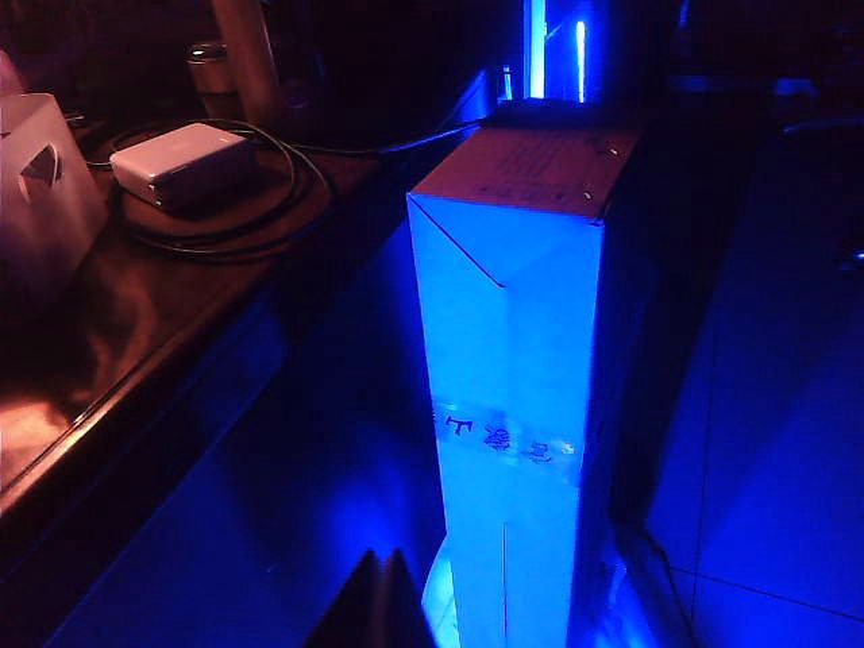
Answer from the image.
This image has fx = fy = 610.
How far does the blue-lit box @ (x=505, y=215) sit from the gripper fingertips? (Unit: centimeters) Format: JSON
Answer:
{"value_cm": 26.0}
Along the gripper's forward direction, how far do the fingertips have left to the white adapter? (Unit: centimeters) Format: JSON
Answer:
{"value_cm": 35.8}
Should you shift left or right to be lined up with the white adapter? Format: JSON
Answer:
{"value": "left"}
